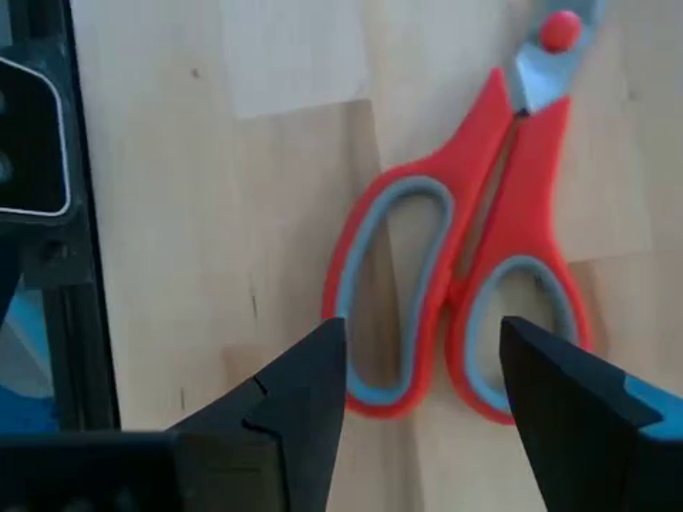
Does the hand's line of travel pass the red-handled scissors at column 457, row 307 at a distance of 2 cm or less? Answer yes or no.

yes

